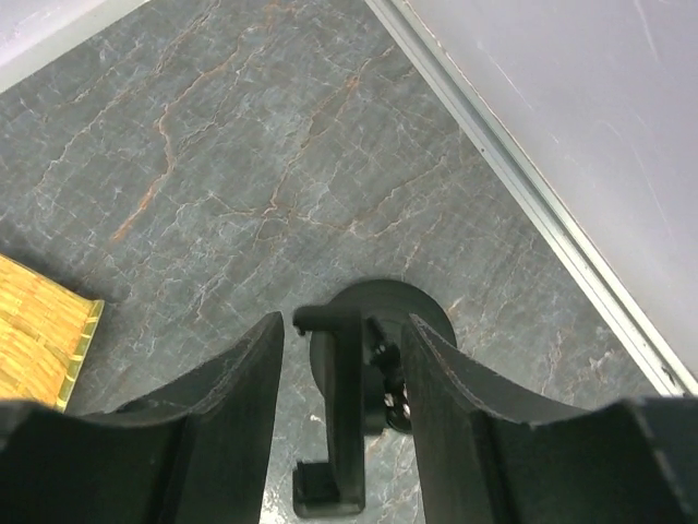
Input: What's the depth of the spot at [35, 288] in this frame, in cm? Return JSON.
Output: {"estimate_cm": 31.9}
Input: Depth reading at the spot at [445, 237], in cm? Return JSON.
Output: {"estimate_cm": 34.5}
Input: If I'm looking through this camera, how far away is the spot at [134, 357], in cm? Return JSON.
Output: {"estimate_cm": 33.7}
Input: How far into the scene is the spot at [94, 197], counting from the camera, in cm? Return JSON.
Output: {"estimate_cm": 35.3}
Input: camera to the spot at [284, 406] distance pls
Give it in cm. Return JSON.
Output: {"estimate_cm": 33.2}
